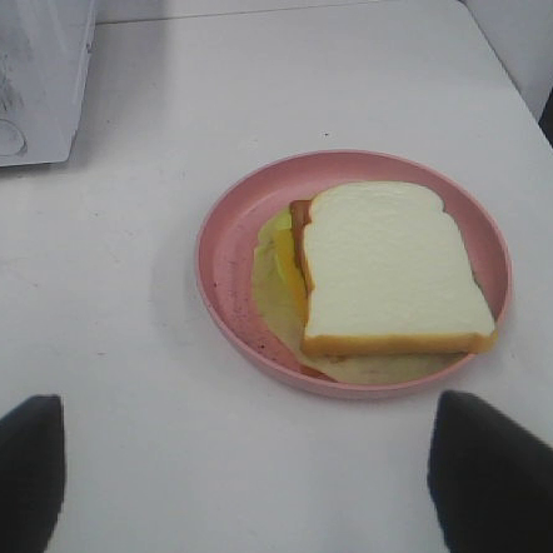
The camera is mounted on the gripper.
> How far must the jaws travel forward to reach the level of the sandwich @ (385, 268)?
26.0 cm.
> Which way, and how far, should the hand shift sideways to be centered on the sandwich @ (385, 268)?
Right 9.1 cm.
